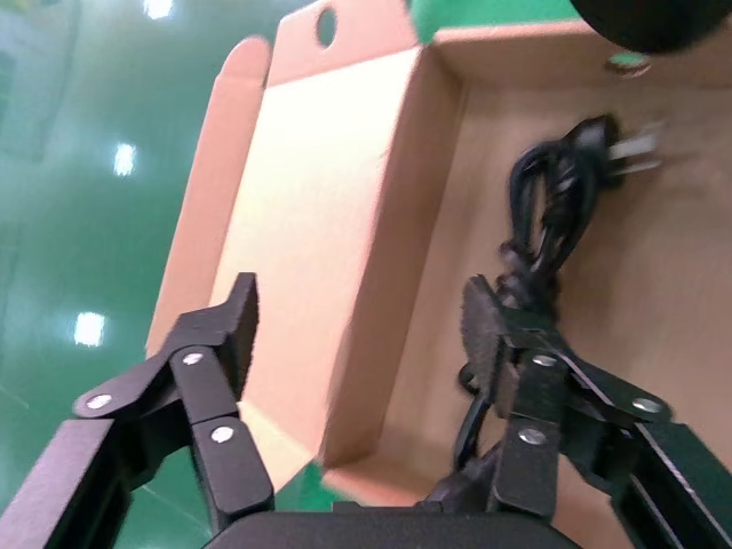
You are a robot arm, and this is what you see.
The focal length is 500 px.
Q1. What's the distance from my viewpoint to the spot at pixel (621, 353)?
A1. About 0.220 meters from the camera.

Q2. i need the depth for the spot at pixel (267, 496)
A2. About 0.078 meters from the camera.

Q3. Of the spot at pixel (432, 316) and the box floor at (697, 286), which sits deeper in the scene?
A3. It's the spot at pixel (432, 316).

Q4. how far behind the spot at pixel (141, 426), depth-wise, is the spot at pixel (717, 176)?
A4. 0.111 meters more distance.

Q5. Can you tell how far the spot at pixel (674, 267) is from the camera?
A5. I'd say 0.215 meters.

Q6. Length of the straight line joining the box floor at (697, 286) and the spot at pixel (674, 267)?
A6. Around 0.011 meters, point to point.

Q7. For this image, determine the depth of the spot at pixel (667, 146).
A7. It's about 0.221 meters away.

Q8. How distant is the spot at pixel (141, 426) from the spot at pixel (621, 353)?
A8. ~0.197 meters

